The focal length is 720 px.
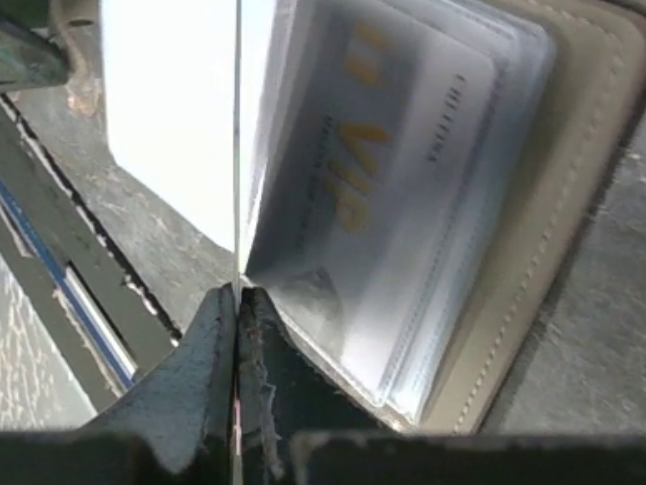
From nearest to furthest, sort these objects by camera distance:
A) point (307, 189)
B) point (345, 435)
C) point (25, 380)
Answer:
point (345, 435)
point (307, 189)
point (25, 380)

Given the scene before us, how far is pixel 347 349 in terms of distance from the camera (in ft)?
0.591

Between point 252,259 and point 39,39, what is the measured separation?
9.5 centimetres

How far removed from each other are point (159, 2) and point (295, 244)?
75 mm

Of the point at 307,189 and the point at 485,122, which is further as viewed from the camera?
the point at 307,189

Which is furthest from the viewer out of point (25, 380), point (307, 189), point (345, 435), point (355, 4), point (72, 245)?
point (25, 380)

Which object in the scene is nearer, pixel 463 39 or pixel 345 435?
pixel 345 435

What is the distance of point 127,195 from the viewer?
0.272 metres

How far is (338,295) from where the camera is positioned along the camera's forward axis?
17.5 cm

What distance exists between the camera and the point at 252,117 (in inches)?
6.88

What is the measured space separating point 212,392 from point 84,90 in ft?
0.708

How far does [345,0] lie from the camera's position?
14.3 cm

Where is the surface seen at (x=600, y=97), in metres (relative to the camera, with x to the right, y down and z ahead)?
(0.045, -0.024, 0.122)

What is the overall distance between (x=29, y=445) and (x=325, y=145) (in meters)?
0.132

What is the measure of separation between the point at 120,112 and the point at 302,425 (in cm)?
16.5

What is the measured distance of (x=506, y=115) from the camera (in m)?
0.131

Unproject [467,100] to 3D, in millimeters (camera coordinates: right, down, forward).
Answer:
(26, -26, 134)

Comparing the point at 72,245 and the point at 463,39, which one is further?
the point at 72,245

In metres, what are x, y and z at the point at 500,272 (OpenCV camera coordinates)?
(0.033, 0.006, 0.142)

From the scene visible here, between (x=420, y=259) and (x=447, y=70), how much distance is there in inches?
1.59

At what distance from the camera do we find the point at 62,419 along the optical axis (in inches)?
16.93

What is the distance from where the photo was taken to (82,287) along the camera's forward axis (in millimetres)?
344

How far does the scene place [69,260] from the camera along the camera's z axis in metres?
0.346
